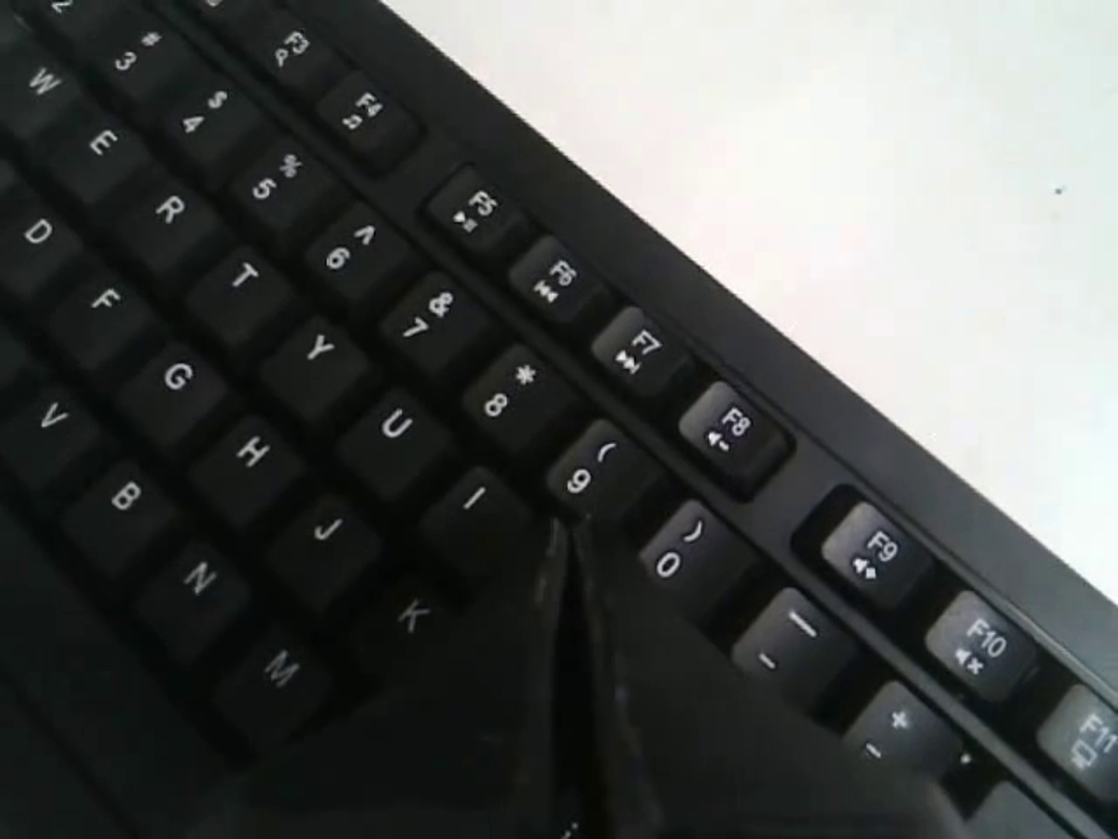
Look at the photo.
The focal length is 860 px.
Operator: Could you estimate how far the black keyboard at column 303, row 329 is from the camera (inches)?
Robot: 5.8 inches
